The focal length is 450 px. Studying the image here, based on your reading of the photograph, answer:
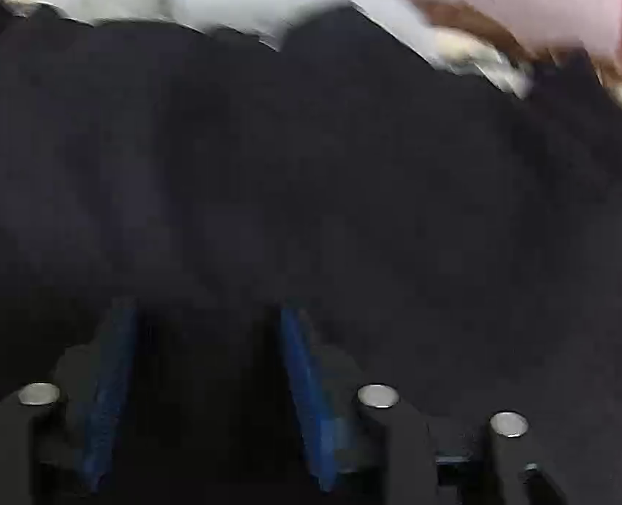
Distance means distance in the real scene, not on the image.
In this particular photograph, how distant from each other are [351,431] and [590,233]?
0.121 m

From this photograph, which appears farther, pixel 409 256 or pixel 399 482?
pixel 409 256

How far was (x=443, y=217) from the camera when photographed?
0.466ft

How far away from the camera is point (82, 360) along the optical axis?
8.4 centimetres

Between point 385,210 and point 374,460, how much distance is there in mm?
84

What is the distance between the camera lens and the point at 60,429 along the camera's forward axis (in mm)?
66

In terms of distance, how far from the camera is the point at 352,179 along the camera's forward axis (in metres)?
0.146

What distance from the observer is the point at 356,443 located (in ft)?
0.250

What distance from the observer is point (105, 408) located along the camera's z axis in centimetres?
7.6

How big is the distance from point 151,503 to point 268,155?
11.6 centimetres

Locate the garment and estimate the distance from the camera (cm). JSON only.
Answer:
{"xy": [217, 165], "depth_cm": 14.2}

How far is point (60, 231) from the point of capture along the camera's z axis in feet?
0.389

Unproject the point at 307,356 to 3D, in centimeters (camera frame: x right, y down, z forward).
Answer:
(0.0, 2.3, 9.7)

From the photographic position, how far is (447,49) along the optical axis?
414 millimetres

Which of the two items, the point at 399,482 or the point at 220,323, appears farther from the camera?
the point at 220,323

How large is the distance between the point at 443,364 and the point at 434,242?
37 mm

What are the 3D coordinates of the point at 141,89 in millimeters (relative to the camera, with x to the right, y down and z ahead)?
(-64, -62, 155)

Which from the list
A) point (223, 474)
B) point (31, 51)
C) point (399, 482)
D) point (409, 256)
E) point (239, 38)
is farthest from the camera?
point (239, 38)
